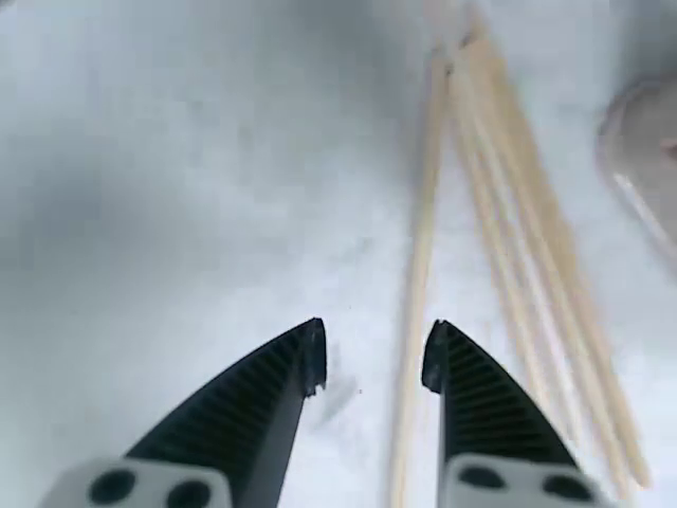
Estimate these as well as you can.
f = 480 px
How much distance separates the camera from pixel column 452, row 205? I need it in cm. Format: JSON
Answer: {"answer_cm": 17.2}
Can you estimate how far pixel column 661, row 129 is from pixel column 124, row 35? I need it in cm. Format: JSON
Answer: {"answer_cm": 17.4}
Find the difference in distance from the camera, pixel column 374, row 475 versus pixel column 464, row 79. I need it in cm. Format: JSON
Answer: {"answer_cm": 2.7}
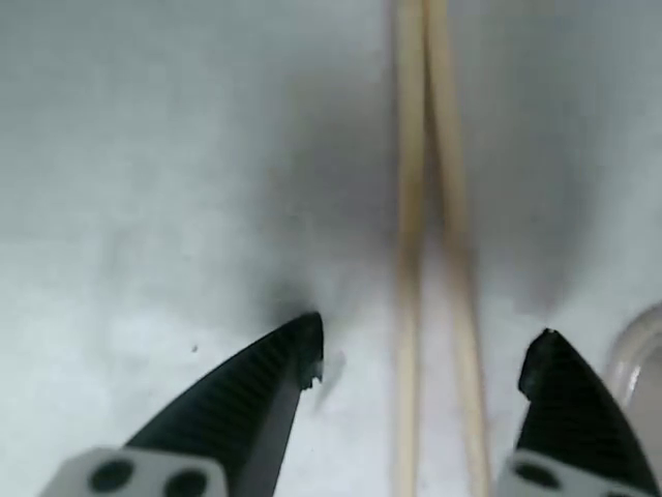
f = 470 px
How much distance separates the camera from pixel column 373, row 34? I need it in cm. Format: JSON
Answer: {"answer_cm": 10.3}
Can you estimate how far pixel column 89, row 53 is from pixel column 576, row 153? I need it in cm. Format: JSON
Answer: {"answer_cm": 11.8}
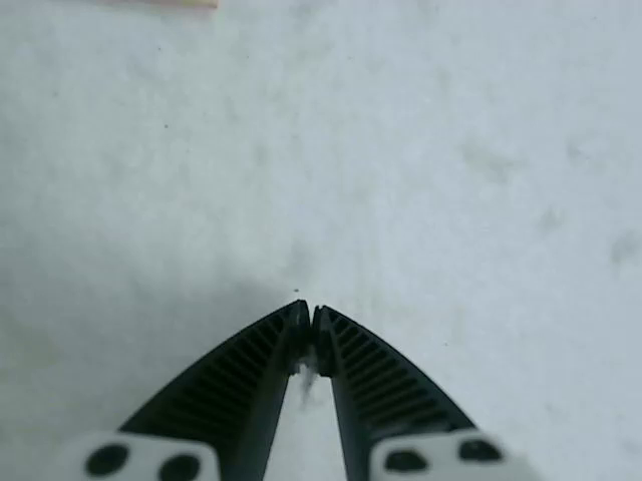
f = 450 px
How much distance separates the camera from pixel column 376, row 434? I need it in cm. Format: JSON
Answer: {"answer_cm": 8.4}
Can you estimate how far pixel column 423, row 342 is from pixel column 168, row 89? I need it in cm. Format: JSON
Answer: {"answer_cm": 12.5}
